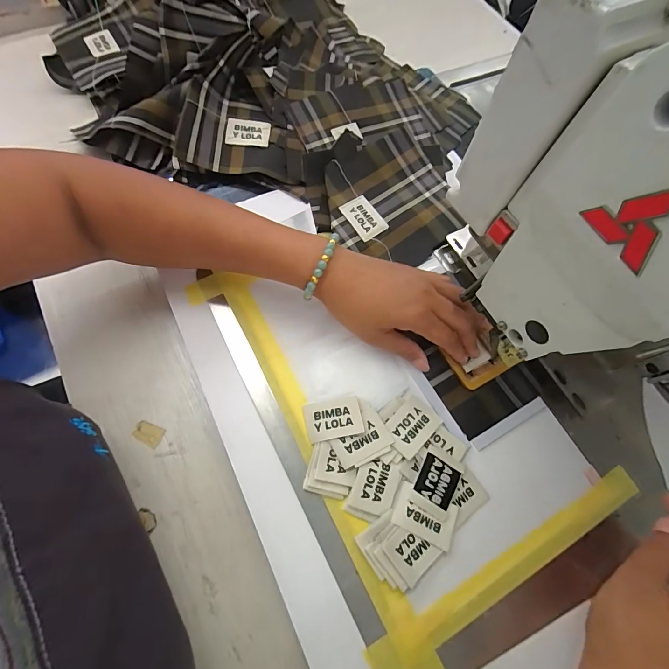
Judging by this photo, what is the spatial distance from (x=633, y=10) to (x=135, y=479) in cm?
42.1

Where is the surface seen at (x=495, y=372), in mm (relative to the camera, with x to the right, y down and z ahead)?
(154, 36, 340)

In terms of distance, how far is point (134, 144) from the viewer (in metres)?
0.384

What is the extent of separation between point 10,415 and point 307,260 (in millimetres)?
218

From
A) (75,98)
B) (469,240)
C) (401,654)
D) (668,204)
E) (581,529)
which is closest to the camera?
(668,204)

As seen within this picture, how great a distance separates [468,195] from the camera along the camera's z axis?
9.62 inches

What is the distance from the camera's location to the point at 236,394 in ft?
1.071

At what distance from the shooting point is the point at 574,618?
0.271 meters

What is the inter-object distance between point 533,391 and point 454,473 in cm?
12.2

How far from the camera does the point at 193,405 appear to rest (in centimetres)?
32.5

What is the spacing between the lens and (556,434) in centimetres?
32.6

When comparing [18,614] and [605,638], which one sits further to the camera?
[605,638]

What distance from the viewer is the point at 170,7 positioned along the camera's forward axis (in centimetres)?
38.8

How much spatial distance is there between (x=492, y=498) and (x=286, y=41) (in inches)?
22.54

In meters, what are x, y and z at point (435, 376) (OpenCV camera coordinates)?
(0.095, 0.040, 0.336)

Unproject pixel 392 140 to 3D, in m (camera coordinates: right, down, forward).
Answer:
(0.068, -0.227, 0.416)

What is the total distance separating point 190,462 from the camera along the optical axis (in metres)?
0.308

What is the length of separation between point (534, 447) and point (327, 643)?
231mm

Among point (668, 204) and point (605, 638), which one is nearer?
point (668, 204)

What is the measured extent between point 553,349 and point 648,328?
0.071 meters

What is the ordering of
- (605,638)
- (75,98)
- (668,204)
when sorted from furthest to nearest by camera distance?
(75,98) > (605,638) > (668,204)

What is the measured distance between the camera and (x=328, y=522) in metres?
0.282

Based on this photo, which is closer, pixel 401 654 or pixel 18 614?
pixel 18 614
